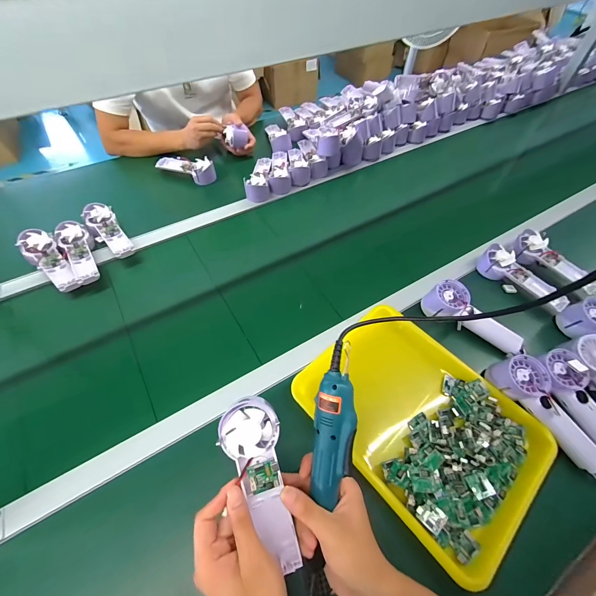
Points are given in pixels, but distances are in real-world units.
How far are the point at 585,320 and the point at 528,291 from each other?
9.8cm

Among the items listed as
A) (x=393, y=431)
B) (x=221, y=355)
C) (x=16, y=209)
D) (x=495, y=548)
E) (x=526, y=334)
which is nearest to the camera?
(x=495, y=548)

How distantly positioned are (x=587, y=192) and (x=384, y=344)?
2.161 feet

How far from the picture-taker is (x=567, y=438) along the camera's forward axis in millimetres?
424

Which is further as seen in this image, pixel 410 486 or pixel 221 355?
pixel 221 355

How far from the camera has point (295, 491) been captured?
0.302m

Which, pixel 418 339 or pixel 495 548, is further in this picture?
pixel 418 339

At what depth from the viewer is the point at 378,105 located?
855 millimetres

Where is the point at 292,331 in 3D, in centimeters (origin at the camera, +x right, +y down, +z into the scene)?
(-1.0, 6.3, 55.3)

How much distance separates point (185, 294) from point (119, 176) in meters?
0.595

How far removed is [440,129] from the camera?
91.9 centimetres

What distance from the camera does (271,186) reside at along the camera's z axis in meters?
0.763

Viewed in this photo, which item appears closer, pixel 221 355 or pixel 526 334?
pixel 221 355

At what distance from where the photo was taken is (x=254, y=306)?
0.588m

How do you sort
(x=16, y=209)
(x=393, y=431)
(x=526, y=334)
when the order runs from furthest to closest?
(x=16, y=209)
(x=526, y=334)
(x=393, y=431)

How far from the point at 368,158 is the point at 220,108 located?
1.963 ft

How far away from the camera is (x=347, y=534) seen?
0.282m

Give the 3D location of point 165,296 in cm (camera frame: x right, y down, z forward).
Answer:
(-27.7, -0.3, 60.4)

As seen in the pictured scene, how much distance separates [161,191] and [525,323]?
42.72 inches

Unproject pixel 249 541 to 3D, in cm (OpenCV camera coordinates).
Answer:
(-4.6, 23.0, 27.3)

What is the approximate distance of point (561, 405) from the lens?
44.8 centimetres

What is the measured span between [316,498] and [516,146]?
4.211 feet

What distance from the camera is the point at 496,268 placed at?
594mm
